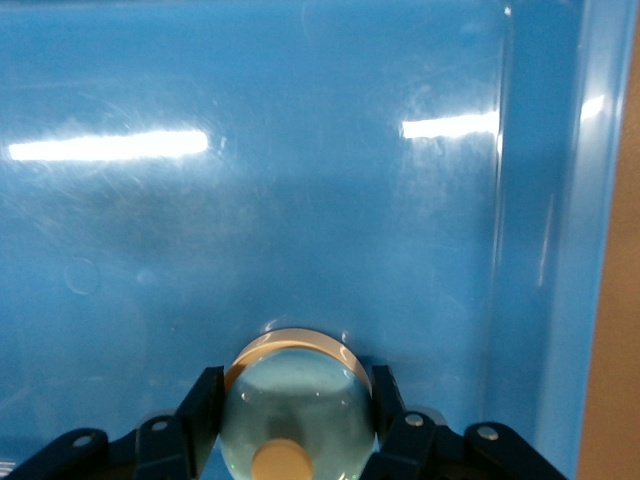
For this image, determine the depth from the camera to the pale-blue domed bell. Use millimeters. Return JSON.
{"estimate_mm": 133}
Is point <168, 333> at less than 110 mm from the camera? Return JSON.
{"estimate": false}
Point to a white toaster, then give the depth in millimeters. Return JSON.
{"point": null, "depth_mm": null}
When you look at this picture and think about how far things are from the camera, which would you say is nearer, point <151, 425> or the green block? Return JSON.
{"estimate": null}
